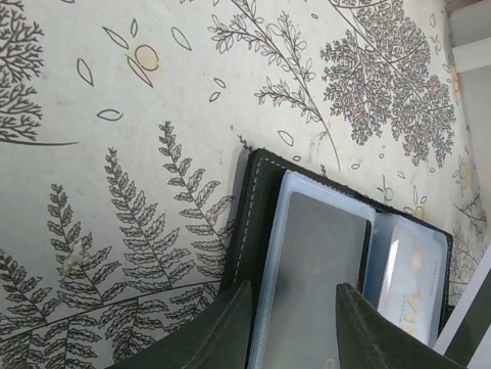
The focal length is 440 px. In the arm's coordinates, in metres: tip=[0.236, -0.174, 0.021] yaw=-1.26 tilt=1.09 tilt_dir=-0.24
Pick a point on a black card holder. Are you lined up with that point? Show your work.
Black card holder: at (269, 166)
Going straight down, the gripper lands at: (279, 289)
Error right in the image ≈ -0.002 m
Error up in the image ≈ 0.044 m
Image right, in the arm's axes = (cos(yaw), sin(yaw)) = (cos(-1.26), sin(-1.26)) = (0.306, -0.952)
Image up, in the arm's axes = (-sin(yaw), cos(yaw)) = (0.952, 0.306)
Move = error right × image right + error up × image up = -0.002 × (0.306, -0.952) + 0.044 × (0.952, 0.306) = (0.041, 0.015) m
Goal = tip + move = (0.236, -0.174) + (0.041, 0.015) = (0.277, -0.159) m
Distance to move = √(0.041² + 0.015²) = 0.044 m
Lined up (within 0.02 m)? 0.044 ≥ 0.02, so no
